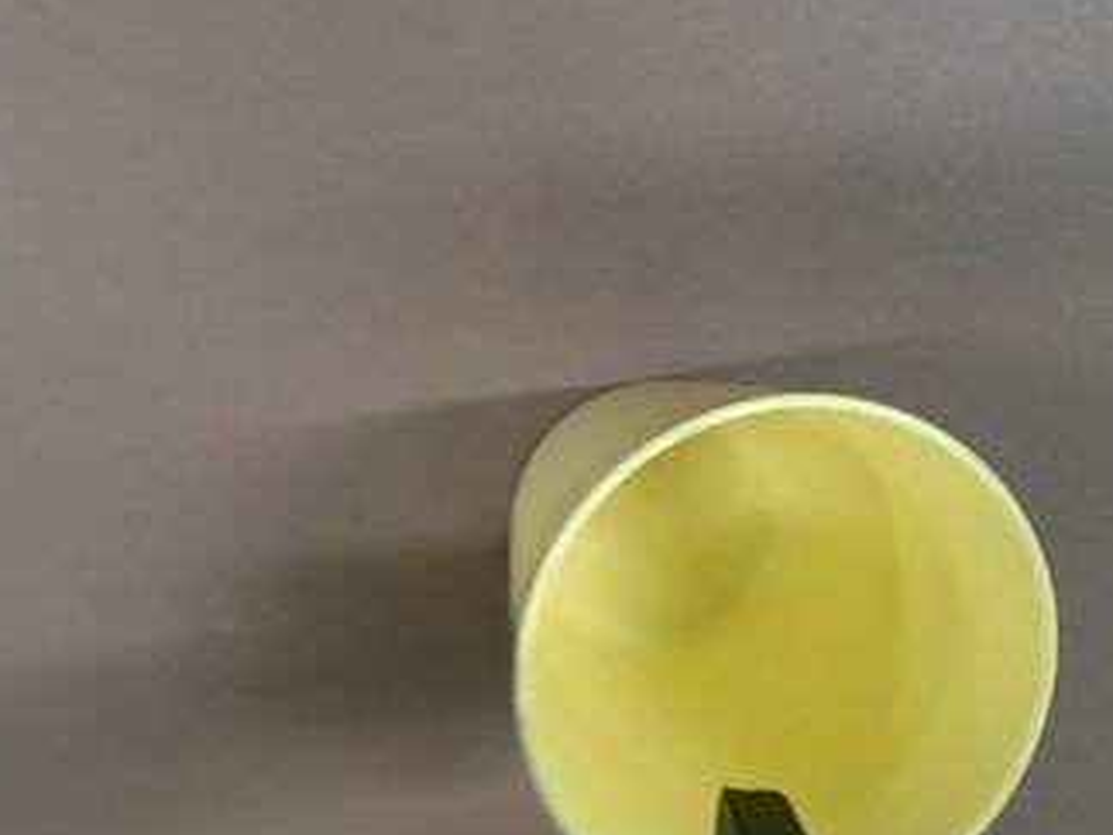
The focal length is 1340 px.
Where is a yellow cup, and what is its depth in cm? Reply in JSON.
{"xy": [784, 589], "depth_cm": 24.9}
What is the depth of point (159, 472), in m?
0.255
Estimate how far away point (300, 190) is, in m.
0.250
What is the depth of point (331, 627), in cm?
26.1
